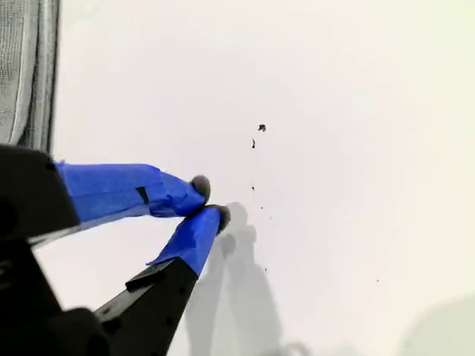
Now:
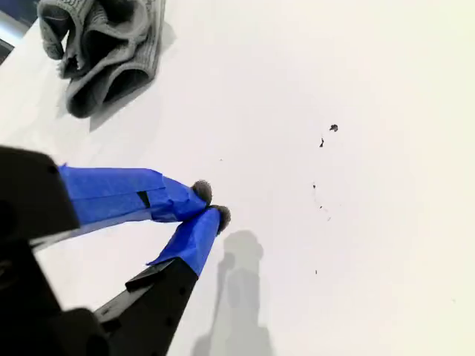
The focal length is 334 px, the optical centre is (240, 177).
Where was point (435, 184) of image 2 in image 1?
[355, 176]
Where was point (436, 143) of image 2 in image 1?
[352, 137]
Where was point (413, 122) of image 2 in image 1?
[330, 118]
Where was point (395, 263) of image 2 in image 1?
[330, 252]
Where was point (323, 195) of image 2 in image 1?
[262, 195]
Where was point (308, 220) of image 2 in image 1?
[251, 220]
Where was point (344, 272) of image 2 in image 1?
[289, 265]
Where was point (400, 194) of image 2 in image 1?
[327, 188]
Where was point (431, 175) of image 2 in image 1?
[351, 167]
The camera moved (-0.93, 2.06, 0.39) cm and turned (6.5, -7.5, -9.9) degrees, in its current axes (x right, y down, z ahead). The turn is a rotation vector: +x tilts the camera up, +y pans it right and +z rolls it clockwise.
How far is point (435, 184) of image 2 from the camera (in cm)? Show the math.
In image 1: (355, 176)
Lens distortion: small
Without the rotation = (355, 176) rotated by (-6.5, 7.5, 9.9) degrees = (403, 240)
Shift in y = 240 - 184 = 56 px
Pixels from centre = 240 - 177 = 63 px
Depth = (focal length * move down - pixels from centre * move ahead) / shift = (334 * 2.06 - 63 * 0.39) / 56 = (688.04 - 24.57) / 56 = 663.47 / 56 = 11.8 cm
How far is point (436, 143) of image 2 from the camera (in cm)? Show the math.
In image 1: (352, 137)
Lens distortion: small
Without the rotation = (352, 137) rotated by (-6.5, 7.5, 9.9) degrees = (405, 199)
Shift in y = 199 - 143 = 56 px
Pixels from centre = 199 - 177 = 22 px
Depth = (focal length * move down - pixels from centre * move ahead) / shift = (334 * 2.06 - 22 * 0.39) / 56 = (688.04 - 8.58) / 56 = 679.46 / 56 = 12.1 cm
